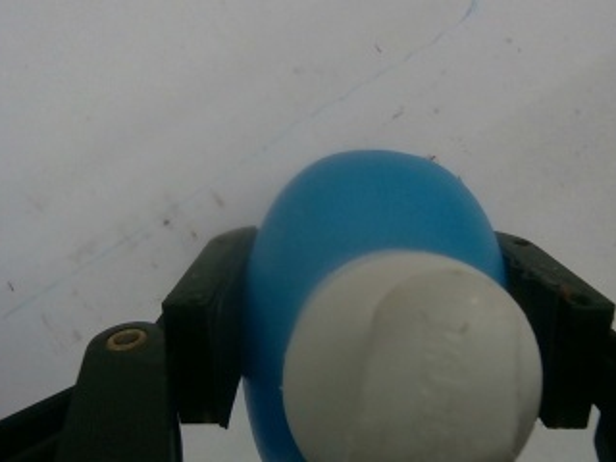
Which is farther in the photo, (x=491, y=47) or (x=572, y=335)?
(x=491, y=47)

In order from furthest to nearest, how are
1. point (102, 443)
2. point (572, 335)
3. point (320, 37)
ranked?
point (320, 37), point (572, 335), point (102, 443)

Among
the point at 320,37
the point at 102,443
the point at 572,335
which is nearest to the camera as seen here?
the point at 102,443

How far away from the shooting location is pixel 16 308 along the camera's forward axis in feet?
0.792

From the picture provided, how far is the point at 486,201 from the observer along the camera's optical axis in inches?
9.42

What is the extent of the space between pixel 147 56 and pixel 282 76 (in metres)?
0.076

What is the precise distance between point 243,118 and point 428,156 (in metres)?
0.108

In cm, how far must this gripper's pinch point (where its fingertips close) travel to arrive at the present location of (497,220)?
16.0

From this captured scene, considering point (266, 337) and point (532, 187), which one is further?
point (532, 187)

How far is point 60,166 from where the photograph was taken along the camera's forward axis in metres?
0.240

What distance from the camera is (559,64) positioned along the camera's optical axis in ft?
0.781

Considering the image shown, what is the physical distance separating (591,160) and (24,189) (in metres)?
0.328

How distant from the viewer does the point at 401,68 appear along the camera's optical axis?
0.238 metres

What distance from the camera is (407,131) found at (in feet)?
0.783

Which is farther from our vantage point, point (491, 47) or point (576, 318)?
point (491, 47)

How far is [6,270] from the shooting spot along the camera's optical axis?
241 millimetres

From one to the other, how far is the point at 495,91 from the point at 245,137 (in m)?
0.147

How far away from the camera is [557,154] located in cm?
23.9

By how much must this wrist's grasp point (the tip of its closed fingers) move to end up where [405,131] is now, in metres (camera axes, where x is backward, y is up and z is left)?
(-0.126, 0.065, -0.042)

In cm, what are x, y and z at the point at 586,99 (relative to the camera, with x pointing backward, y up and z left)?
(-23.8, 7.8, -16.4)

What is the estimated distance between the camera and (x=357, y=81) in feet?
0.781

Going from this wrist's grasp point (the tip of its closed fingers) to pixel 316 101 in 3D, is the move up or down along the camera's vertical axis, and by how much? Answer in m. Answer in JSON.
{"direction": "up", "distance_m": 0.082}

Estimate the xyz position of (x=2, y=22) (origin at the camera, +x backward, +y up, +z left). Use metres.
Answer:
(-0.238, 0.116, 0.169)

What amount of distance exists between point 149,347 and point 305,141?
18.7cm

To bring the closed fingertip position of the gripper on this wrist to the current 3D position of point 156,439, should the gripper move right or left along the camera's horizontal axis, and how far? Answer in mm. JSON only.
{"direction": "left", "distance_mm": 32}

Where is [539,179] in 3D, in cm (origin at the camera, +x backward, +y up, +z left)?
(-23.9, 3.0, -13.7)
